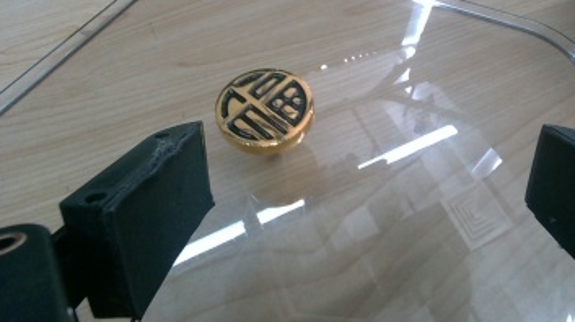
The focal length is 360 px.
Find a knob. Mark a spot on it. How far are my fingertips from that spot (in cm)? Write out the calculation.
Where the fingertips would meet: pixel (365, 150), depth ≈ 11.4 cm
Knob: pixel (264, 109), depth ≈ 11.9 cm
Forward = object depth − fingertip depth = 11.9 − 11.4 = 0.5 cm
Right of the fingertips ≈ -3.3 cm
Down from the fingertips ≈ -1.3 cm
Distance = √(forward² + right² + down²) = √(0.5² + (-3.3)² + (-1.3)²) = 3.6 cm
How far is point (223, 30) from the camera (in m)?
0.189
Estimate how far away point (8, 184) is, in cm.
13.9
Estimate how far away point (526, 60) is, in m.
0.178
